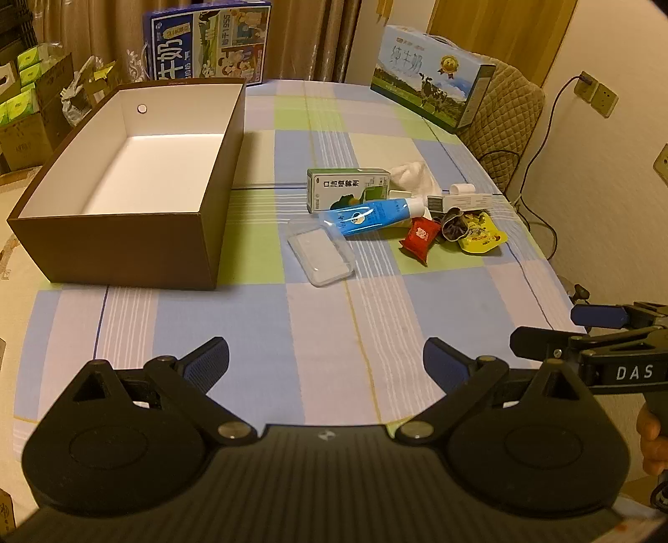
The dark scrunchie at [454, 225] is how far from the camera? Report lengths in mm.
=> 409 millimeters
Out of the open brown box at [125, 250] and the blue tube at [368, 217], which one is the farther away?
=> the blue tube
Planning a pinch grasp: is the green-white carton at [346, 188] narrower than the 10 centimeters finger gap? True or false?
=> true
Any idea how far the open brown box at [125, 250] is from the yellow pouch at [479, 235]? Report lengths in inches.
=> 18.4 inches
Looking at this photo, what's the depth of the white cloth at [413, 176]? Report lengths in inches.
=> 18.0 inches
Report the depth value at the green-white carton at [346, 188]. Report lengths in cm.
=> 41.0 centimeters
